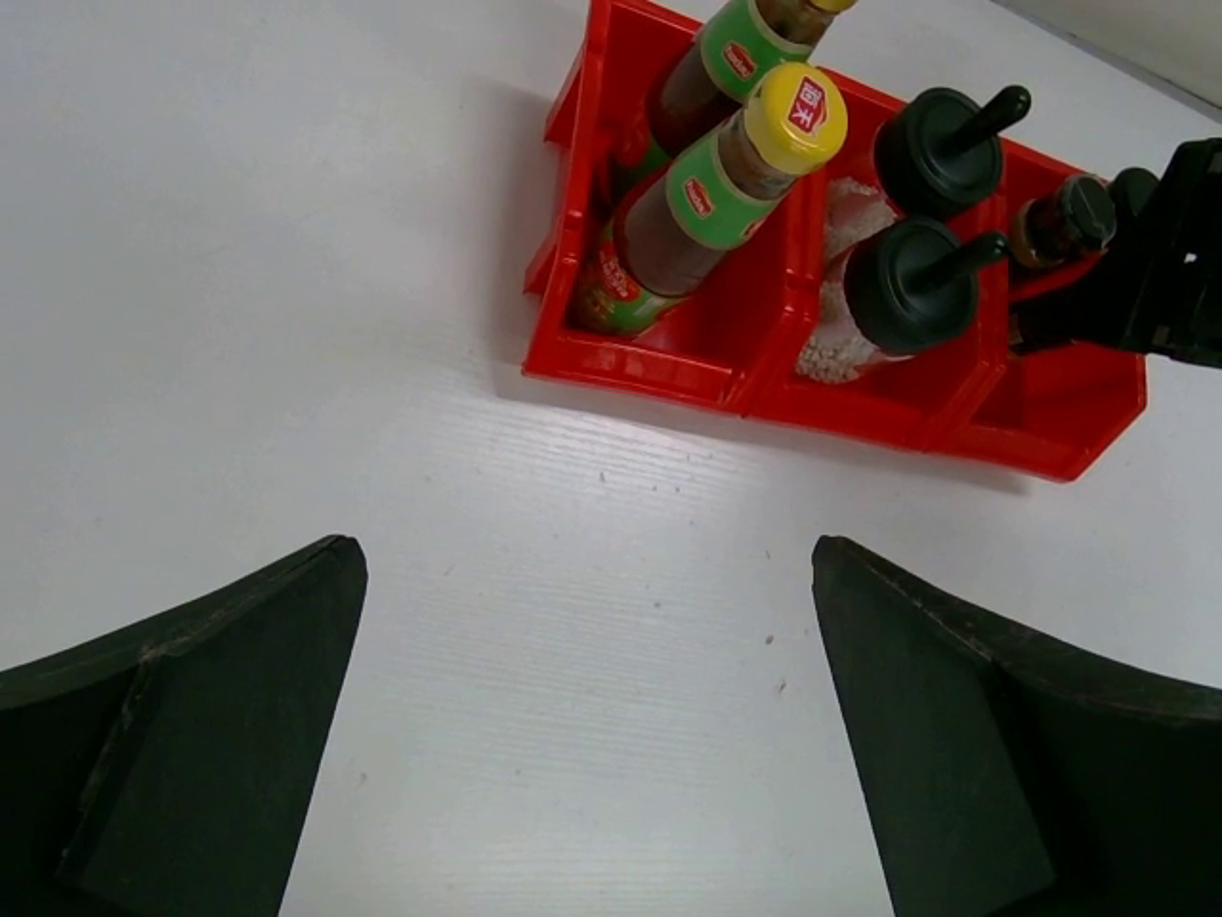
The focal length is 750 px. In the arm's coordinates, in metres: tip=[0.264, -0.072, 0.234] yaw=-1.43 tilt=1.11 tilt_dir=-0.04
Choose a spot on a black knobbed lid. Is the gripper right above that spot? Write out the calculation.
Black knobbed lid: pixel (940, 148)
Spot straight below the gripper: (444, 585)
Gap right in the picture ~ 0.214 m
Gap up in the picture ~ 0.209 m
Picture right, in the arm's axes = (cos(yaw), sin(yaw)) = (cos(-1.43), sin(-1.43)) = (0.140, -0.990)
Picture up, in the arm's axes = (-sin(yaw), cos(yaw)) = (0.990, 0.140)
Move = gap right * picture right + gap up * picture up = 0.214 * (0.140, -0.990) + 0.209 * (0.990, 0.140) = (0.237, -0.183) m
New position = tip + move = (0.264, -0.072) + (0.237, -0.183) = (0.501, -0.255) m
Distance to move = sqrt(0.237**2 + (-0.183)**2) = 0.299 m
Lined up (within 0.02 m)? 0.299 >= 0.02, so no
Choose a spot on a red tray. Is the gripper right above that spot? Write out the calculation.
Red tray: pixel (1041, 415)
Spot straight below the gripper: (444, 585)
Gap right in the picture ~ 0.377 m
Gap up in the picture ~ 0.112 m
Picture right, in the arm's axes = (cos(yaw), sin(yaw)) = (cos(-1.43), sin(-1.43)) = (0.140, -0.990)
Picture up, in the arm's axes = (-sin(yaw), cos(yaw)) = (0.990, 0.140)
Move = gap right * picture right + gap up * picture up = 0.377 * (0.140, -0.990) + 0.112 * (0.990, 0.140) = (0.164, -0.358) m
New position = tip + move = (0.264, -0.072) + (0.164, -0.358) = (0.428, -0.430) m
Distance to move = sqrt(0.164**2 + (-0.358)**2) = 0.394 m
Lined up (within 0.02 m)? 0.394 >= 0.02, so no
